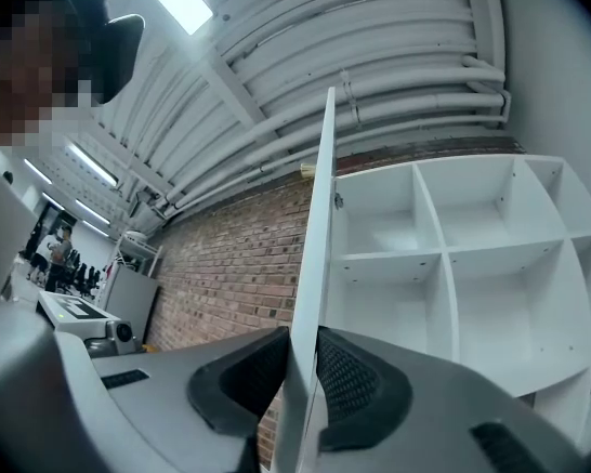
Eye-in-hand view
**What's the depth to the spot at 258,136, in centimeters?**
It's about 107.4 centimeters away.

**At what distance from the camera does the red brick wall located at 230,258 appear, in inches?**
45.8 inches from the camera.

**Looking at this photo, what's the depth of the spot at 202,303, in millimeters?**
1073 millimeters.

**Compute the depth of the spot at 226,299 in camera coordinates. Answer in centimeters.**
The camera is 97.1 centimeters from the spot at 226,299.

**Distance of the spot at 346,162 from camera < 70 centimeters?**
nope

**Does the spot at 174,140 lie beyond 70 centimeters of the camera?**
yep

